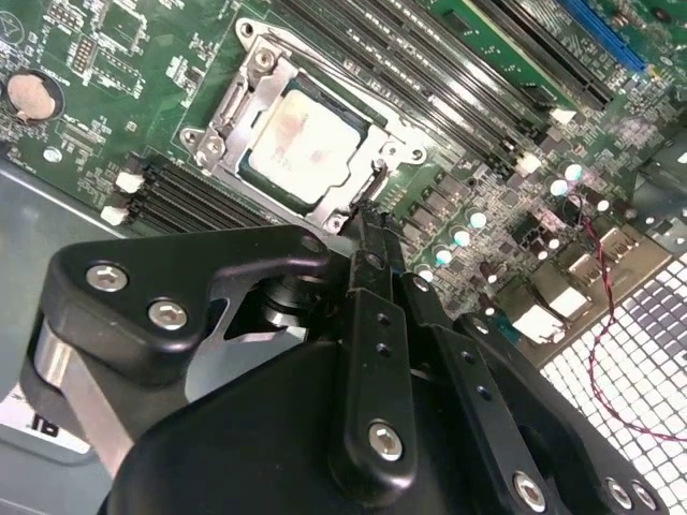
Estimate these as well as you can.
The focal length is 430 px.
- Report the depth value at the spot at pixel 468,181.
- about 21.3 cm
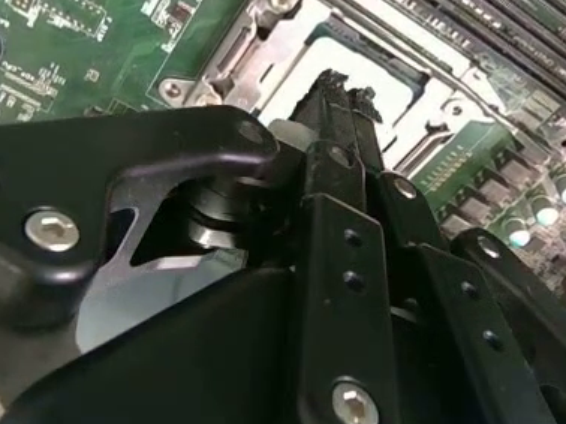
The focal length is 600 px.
- Report the depth value at the spot at pixel 151,96.
- about 20.5 cm
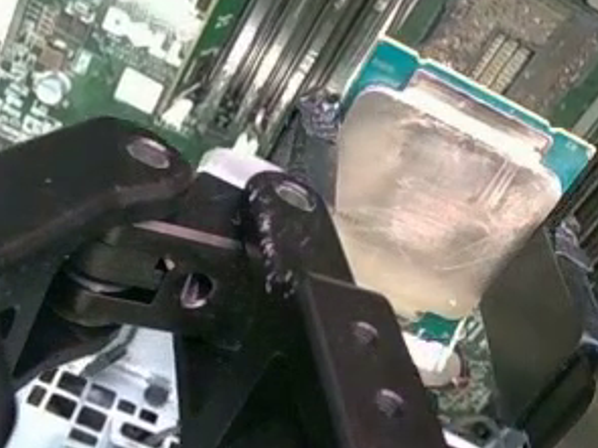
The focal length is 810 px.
- Report the depth value at the cpu at 438,205.
- about 14.6 cm
